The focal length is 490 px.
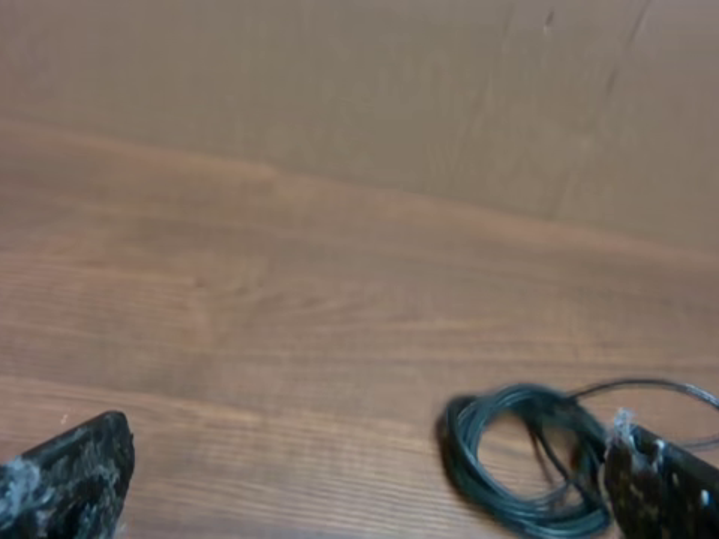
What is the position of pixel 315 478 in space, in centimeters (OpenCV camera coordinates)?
(-2.4, 11.6, 27.0)

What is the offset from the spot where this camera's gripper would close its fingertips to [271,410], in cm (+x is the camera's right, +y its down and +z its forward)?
(-5.6, 5.4, 20.7)

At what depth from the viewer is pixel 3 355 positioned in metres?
0.30

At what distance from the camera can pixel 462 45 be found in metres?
0.53

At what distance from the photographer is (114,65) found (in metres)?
0.54

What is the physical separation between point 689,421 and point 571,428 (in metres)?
0.13

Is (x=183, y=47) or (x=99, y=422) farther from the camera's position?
(x=183, y=47)

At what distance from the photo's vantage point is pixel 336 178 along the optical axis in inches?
24.01

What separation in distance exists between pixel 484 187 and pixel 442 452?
40.6 cm

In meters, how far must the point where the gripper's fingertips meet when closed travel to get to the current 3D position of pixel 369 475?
0.20

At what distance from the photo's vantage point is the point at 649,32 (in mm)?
523

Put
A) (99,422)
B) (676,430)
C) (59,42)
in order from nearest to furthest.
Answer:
1. (99,422)
2. (676,430)
3. (59,42)

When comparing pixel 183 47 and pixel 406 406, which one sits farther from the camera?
pixel 183 47

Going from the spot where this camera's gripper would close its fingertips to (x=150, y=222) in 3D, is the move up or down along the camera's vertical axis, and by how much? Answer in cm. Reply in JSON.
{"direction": "up", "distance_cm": 7.7}

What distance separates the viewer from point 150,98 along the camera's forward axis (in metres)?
0.55

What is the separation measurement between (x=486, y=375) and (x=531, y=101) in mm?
356

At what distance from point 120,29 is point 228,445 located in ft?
1.51

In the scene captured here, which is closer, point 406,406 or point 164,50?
point 406,406

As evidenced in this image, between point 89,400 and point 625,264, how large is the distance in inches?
22.13

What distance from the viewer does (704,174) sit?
61.6 centimetres

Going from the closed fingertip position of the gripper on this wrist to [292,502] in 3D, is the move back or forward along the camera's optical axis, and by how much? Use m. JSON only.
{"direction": "forward", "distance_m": 0.162}

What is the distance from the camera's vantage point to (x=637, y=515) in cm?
8.3

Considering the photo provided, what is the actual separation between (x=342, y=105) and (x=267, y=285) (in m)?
0.26

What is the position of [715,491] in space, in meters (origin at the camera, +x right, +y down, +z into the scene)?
(0.049, 0.031, 0.065)

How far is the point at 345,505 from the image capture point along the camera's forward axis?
0.854 ft

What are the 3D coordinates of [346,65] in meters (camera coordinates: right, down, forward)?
(-0.014, -0.226, 0.538)

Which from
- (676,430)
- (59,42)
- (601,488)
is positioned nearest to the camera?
(601,488)
